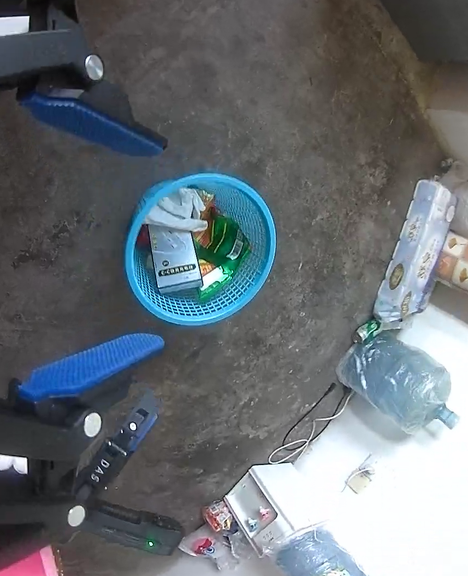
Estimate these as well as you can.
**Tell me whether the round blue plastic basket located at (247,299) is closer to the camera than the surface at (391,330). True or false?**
true

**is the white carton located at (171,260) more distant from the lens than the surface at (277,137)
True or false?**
false

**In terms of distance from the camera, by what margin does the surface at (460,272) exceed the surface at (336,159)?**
around 17.6 centimeters

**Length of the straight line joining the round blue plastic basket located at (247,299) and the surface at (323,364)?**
around 67.2 centimeters

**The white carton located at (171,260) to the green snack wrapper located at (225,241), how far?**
around 10.9 centimeters

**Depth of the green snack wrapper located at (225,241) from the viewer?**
around 61.8 centimeters

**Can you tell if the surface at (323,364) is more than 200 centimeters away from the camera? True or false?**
false

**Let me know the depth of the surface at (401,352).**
around 105.4 centimeters

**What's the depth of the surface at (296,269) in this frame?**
around 88.7 centimeters

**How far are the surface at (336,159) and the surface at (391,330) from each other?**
around 71.4 centimeters

